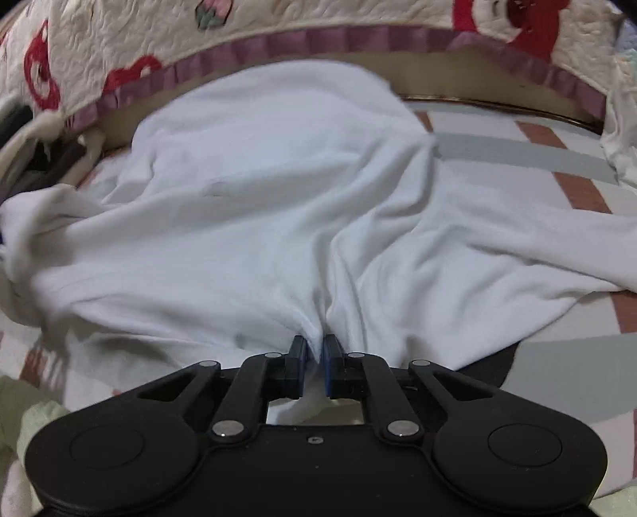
> Give the depth of the white garment at pixel <279, 191> relative to the camera. [cm]
22.3 cm
> depth of the surface at <113, 121>
[cm]
48.5 cm
> Checking: how far is the purple hem at pixel <319, 40> from my camera right now (cm)?
33.7 cm
